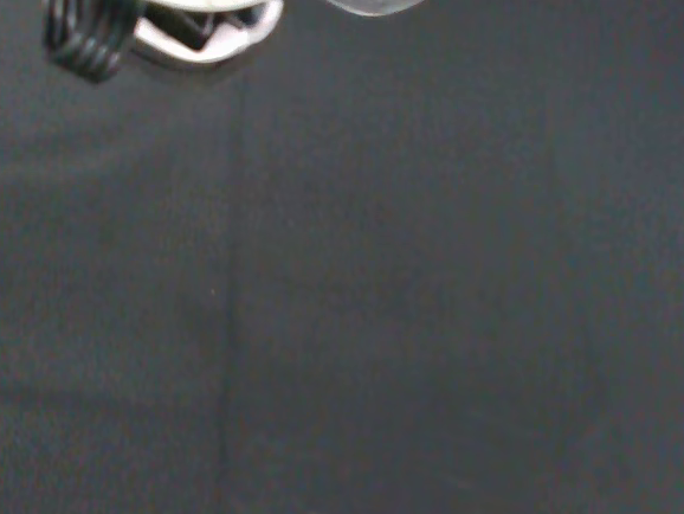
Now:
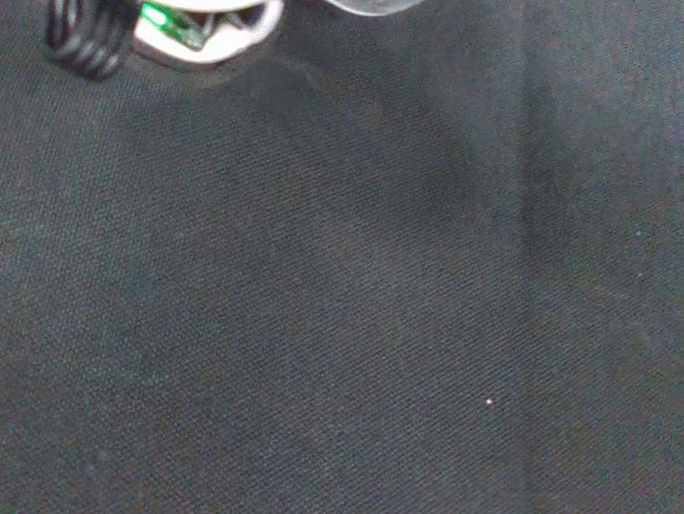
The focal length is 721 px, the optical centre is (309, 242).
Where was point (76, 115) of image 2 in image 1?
[26, 167]
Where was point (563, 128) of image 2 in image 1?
[260, 173]
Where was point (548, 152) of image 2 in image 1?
[252, 184]
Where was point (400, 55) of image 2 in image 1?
[179, 139]
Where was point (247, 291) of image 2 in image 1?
[106, 242]
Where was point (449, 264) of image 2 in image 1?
[201, 232]
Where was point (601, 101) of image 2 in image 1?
[280, 161]
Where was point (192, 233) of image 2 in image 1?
[80, 217]
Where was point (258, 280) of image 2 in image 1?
[111, 237]
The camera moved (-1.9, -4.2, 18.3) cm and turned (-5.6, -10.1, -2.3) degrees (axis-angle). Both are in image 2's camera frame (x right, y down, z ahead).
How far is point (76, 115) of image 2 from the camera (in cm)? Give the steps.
In image 1: (26, 167)
Lens distortion: small
Without the rotation = (26, 167) rotated by (5.6, 10.1, 2.3) degrees = (166, 92)
Disparity in x = 166 − 76 = 90 px
Pixels from centre = 166 − 309 = -143 px
Depth = (focal length × move right − pixels from centre × move ahead) ÷ disparity = (721 × (-1.9) − (-143) × 18.3) ÷ 90 = (-1369.9 − (-2616.9)) ÷ 90 = 1247 ÷ 90 = 13.9 cm
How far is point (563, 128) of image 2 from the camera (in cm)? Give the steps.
In image 1: (260, 173)
Lens distortion: small
Without the rotation = (260, 173) rotated by (5.6, 10.1, 2.3) degrees = (392, 101)
Disparity in x = 392 − 563 = -171 px
Pixels from centre = 392 − 309 = 83 px
Depth = (focal length × move right − pixels from centre × move ahead) ÷ disparity = (721 × (-1.9) − 83 × 18.3) ÷ (-171) = (-1369.9 − 1518.9) ÷ (-171) = -2888.8 ÷ (-171) = 16.9 cm
